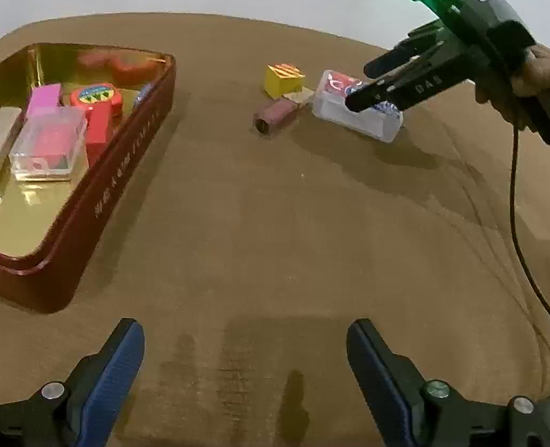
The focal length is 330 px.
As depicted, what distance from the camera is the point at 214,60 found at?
36.5cm

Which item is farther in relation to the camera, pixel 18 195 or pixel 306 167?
pixel 306 167

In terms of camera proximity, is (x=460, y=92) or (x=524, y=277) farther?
(x=460, y=92)

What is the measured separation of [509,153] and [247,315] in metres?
0.461

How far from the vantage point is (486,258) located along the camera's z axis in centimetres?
24.5

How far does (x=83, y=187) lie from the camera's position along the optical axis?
5.83 inches

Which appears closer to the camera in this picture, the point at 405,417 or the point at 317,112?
the point at 405,417

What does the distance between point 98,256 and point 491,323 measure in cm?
28.2

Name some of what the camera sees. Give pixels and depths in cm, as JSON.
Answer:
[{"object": "red toffee tin", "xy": [81, 228], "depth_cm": 15.3}]

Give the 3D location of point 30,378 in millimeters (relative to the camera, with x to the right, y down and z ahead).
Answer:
(-124, 79, 119)

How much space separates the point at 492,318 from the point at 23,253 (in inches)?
13.25

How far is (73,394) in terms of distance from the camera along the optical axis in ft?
0.207

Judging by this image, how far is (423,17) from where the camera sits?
0.457m

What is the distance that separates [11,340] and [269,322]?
14.7cm

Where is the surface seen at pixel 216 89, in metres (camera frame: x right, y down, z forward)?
(-0.058, -0.140, 0.318)

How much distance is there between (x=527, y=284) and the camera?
23.9 centimetres

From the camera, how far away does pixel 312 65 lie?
405 mm

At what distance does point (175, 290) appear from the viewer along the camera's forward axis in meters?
0.176
